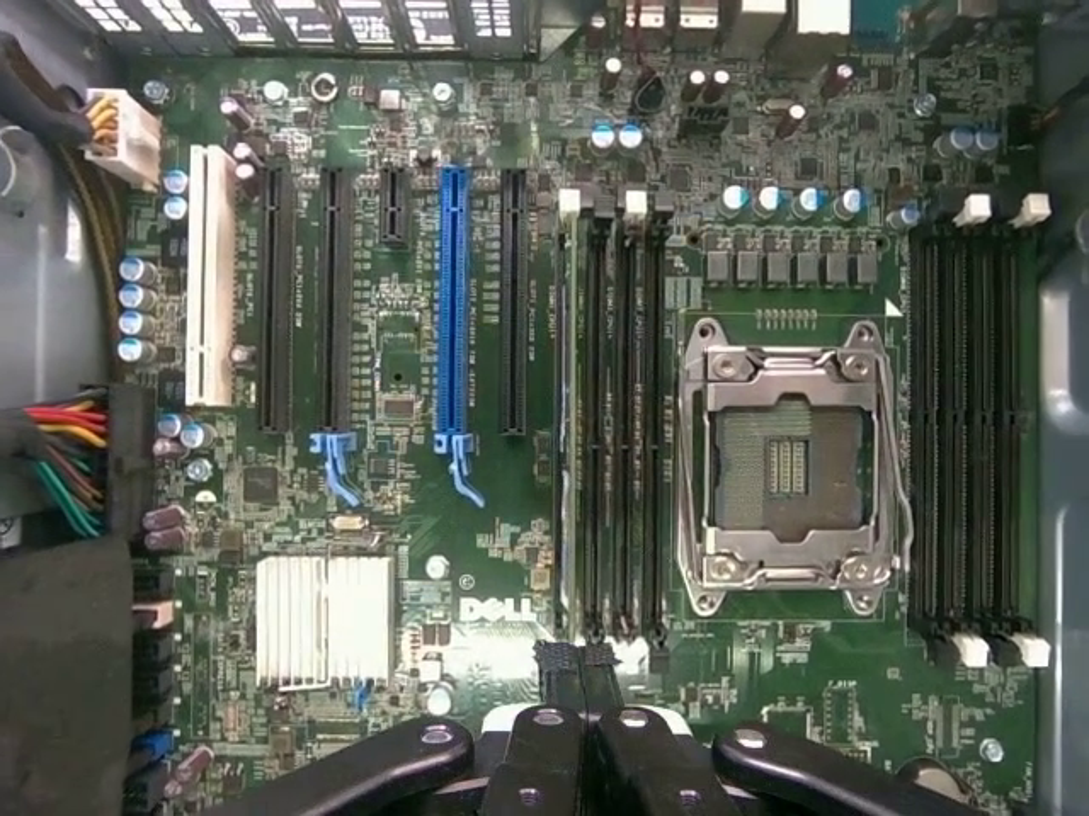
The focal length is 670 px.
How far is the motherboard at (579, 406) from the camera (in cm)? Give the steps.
True size ≈ 30.6 cm
Edge pixels: (159, 406), (1033, 406)
Apparent size = 1033 − 159 = 874 px
Distance = focal length × true size ÷ apparent size = 670 × 30.6 ÷ 874 = 23.5 cm
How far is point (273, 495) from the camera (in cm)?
23.1
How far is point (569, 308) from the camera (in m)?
0.23
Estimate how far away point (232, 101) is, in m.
0.22
